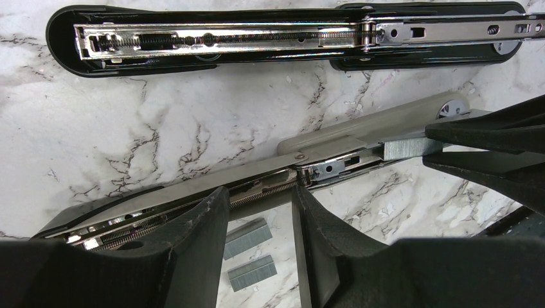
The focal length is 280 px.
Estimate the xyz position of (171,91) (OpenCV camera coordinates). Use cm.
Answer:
(-5.6, -3.5, 14.9)

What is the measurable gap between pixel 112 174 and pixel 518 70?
307 mm

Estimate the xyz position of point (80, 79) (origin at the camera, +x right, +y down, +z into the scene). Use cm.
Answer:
(-9.6, -3.8, 13.5)

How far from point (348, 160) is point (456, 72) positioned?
0.388 ft

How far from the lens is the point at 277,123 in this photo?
0.571ft

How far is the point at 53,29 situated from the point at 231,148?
0.319ft

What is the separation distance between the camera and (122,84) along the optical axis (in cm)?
14.1

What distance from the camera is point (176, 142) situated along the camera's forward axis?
6.23 inches

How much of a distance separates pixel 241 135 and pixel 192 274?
101mm

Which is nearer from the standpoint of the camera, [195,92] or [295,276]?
[195,92]

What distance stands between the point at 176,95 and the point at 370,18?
0.11m

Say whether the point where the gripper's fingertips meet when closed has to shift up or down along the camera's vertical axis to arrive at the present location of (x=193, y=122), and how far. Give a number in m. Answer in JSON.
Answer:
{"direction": "up", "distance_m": 0.039}

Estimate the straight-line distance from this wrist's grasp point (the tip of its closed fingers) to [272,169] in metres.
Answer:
0.02

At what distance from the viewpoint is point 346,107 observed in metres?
0.18

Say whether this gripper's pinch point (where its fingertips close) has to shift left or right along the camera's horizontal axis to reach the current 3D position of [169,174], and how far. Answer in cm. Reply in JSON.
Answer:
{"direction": "left", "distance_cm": 5.5}

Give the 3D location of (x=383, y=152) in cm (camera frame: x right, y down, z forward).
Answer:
(6.5, -0.3, 16.6)

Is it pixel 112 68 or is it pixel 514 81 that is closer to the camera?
pixel 112 68

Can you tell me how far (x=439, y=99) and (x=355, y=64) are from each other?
7.8cm

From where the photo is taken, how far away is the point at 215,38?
124mm

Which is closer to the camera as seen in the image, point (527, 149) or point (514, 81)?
point (527, 149)

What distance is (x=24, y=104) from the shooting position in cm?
13.1

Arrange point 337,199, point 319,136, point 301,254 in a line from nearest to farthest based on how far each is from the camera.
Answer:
point 301,254 < point 319,136 < point 337,199

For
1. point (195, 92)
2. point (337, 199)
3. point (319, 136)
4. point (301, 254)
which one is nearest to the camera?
point (301, 254)

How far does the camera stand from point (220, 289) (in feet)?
0.66

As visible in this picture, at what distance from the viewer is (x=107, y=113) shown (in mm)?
143

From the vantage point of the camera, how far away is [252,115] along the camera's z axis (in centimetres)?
16.7

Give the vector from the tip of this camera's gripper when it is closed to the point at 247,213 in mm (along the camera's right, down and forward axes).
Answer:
(-8, 13, 7)
